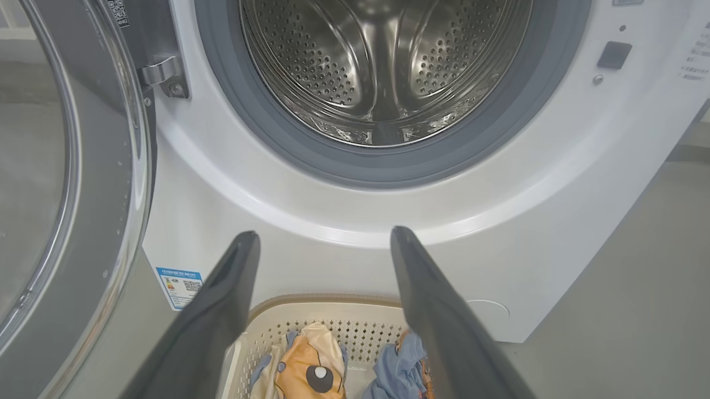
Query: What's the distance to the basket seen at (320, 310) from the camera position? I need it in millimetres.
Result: 470 mm
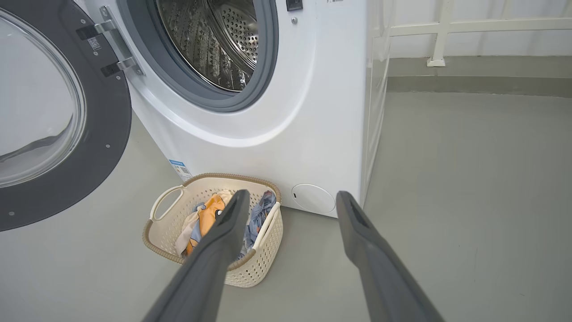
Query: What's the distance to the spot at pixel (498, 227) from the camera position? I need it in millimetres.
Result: 462 mm
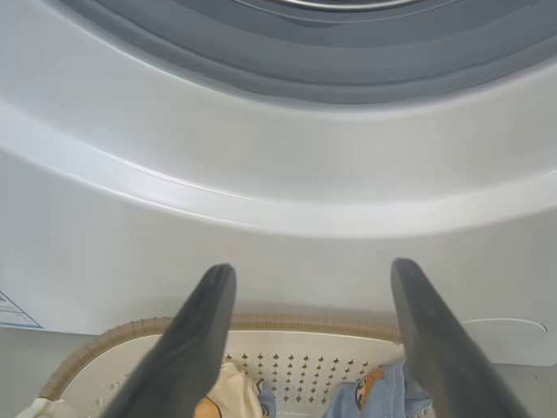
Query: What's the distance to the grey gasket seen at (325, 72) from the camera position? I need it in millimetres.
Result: 171 mm
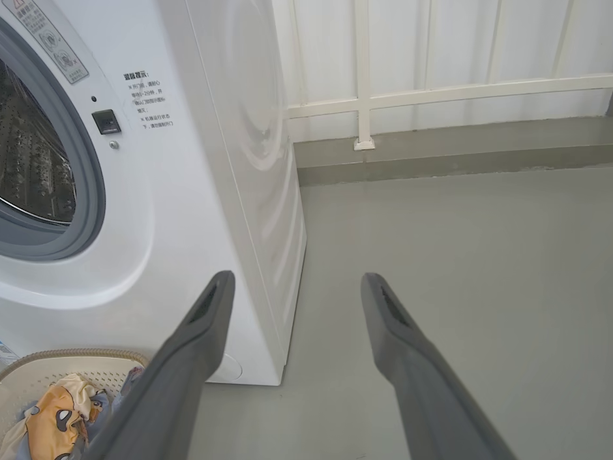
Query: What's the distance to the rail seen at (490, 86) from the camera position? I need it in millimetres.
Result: 1028 mm
